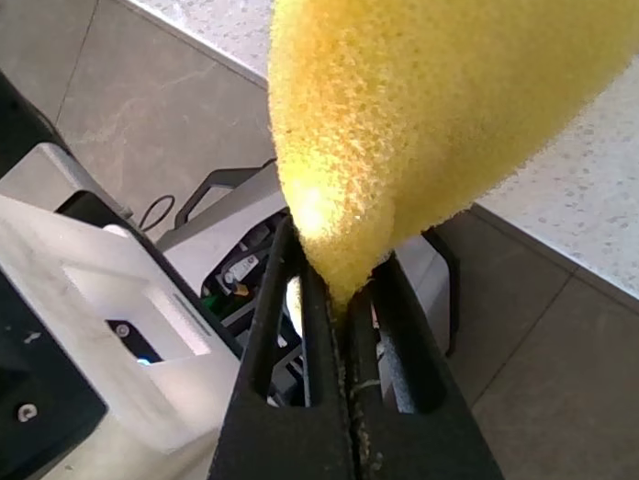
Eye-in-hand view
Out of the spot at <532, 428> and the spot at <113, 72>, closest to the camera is the spot at <532, 428>.
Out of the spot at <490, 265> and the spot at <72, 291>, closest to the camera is the spot at <72, 291>.
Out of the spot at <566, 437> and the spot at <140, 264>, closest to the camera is the spot at <140, 264>.
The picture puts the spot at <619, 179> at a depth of 0.31 m.
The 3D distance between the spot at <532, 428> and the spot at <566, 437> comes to 0.06 m.
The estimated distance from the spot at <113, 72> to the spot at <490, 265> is 1.01 m.
